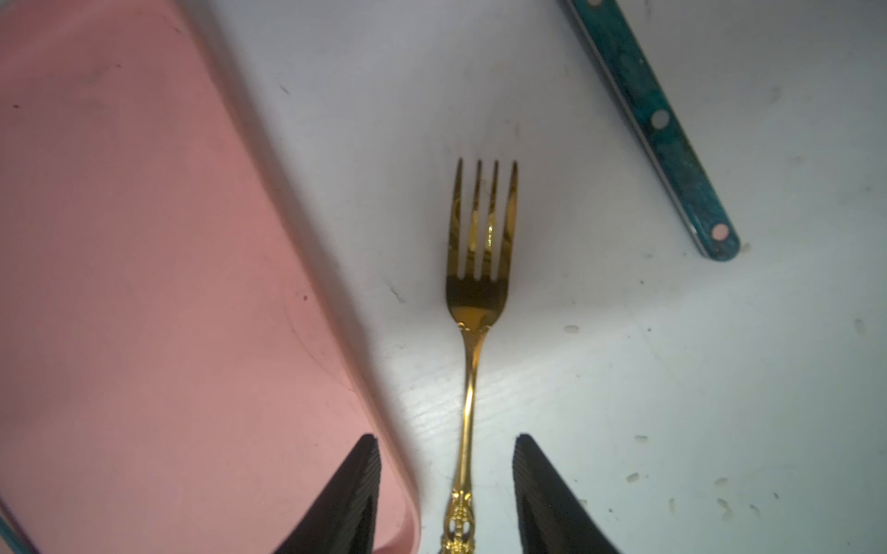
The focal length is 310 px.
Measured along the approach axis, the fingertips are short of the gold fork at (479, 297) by 0.052 m.
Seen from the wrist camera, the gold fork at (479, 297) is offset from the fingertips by 0.014 m to the right.
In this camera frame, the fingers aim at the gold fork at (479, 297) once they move up.
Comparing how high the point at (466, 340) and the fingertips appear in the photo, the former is higher.
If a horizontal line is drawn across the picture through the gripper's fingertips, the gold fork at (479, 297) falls above it.
